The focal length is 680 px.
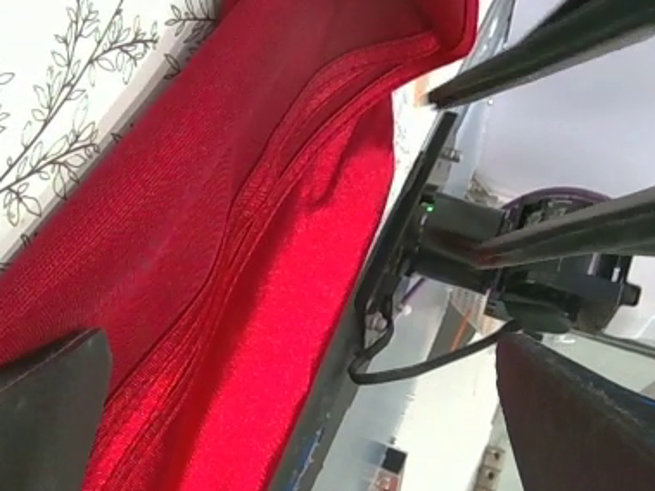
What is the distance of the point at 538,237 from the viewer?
5.93 inches

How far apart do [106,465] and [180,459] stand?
0.042m

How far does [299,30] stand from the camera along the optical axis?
187mm

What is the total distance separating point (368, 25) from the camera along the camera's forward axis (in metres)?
0.214

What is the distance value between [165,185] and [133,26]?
0.110 feet

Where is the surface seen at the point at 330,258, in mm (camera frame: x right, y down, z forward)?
(1, 5, 262)

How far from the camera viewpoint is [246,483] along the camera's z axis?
0.234 metres

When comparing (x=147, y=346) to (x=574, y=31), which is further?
(x=147, y=346)

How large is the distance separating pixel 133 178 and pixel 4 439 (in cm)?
6.0

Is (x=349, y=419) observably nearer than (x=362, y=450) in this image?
Yes

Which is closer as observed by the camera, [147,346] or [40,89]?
[40,89]

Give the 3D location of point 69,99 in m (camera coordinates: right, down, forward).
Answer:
(-0.048, -0.027, 0.124)

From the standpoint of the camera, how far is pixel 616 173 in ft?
2.468

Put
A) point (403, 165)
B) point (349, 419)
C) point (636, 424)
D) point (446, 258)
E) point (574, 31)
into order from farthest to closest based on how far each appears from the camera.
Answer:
point (349, 419) > point (446, 258) > point (403, 165) > point (574, 31) > point (636, 424)

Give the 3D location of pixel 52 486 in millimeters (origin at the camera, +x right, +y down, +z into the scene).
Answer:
(-50, 44, 119)

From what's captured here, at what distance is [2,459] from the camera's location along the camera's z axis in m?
0.099

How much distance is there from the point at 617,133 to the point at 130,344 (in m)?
0.672

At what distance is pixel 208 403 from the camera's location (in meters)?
0.206

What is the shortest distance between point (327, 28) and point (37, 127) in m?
0.106

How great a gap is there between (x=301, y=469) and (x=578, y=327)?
0.199 metres

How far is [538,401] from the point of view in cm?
12.3

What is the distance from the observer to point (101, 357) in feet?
0.479

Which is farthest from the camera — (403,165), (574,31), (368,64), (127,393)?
(403,165)
